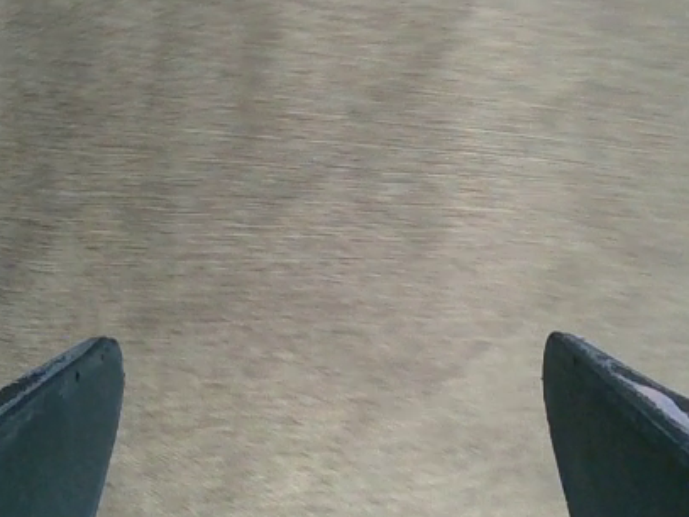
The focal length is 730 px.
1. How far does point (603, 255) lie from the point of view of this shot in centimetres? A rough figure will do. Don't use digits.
Twenty-seven centimetres.
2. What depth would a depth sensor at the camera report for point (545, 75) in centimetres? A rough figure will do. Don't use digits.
Twenty-four centimetres.
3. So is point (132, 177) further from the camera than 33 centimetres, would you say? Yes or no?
No.
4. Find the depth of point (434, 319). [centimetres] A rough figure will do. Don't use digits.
Twenty-four centimetres.
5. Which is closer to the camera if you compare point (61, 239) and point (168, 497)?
Point (61, 239).
